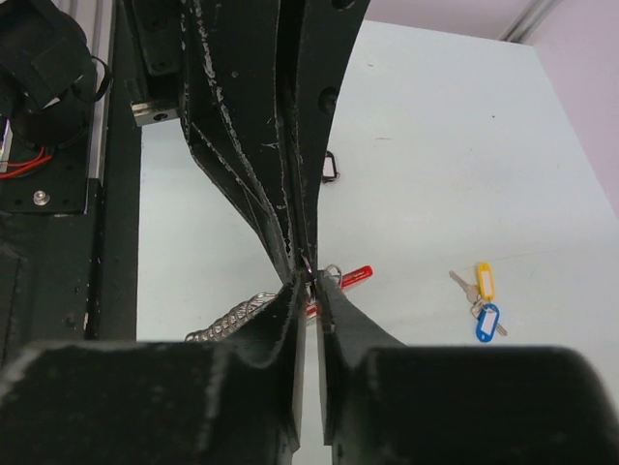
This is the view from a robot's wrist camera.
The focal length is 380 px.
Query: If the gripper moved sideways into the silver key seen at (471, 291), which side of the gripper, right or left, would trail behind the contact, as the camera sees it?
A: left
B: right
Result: A
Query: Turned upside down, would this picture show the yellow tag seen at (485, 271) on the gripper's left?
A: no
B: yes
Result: B
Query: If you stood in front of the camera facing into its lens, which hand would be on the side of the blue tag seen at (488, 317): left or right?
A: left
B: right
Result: A
